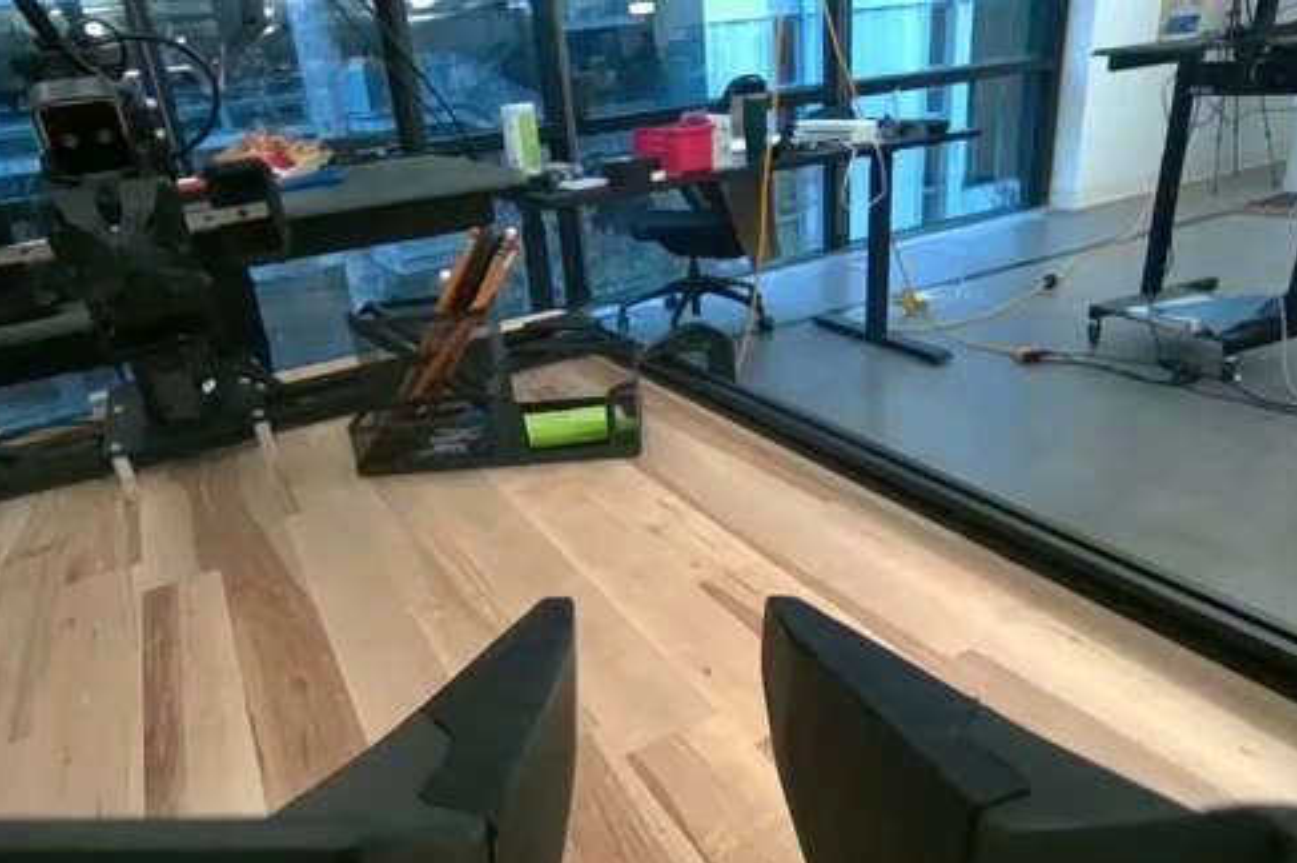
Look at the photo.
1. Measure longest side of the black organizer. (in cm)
Around 23 cm.
